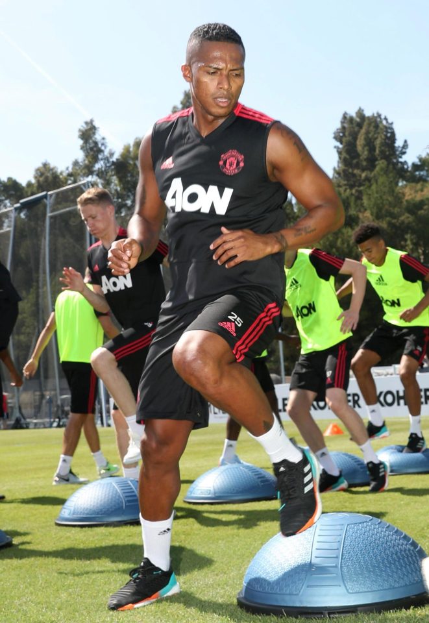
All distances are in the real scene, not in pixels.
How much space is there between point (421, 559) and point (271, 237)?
5.05 feet

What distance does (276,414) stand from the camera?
26.8 ft

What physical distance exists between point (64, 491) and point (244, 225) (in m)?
5.65

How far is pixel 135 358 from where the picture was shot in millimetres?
6691

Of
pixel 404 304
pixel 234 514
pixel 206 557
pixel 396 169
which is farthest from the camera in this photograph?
pixel 396 169

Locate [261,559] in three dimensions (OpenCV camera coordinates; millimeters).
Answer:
(203, 1073, 3475)

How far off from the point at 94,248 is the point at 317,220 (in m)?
3.95

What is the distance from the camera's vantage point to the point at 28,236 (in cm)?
2555

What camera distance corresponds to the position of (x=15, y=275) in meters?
26.1

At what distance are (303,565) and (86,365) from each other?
615cm

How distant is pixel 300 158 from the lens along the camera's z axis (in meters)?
3.58

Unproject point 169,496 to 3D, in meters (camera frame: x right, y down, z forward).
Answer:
(-0.21, 0.86, 3.75)

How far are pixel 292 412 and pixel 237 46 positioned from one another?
4.39m

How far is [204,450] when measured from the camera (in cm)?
1283

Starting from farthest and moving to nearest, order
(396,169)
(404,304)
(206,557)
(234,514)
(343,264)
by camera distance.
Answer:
(396,169) → (404,304) → (343,264) → (234,514) → (206,557)

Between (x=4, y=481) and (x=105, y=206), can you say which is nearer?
(x=105, y=206)

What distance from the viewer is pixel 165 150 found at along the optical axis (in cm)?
390

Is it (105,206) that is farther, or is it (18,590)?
(105,206)

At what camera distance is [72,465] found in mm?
11555

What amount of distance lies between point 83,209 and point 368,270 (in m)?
4.21

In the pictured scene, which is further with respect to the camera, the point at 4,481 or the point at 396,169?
the point at 396,169

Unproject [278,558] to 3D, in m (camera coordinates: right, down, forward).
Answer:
(0.27, 1.05, 3.41)

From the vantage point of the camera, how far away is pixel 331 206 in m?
3.63
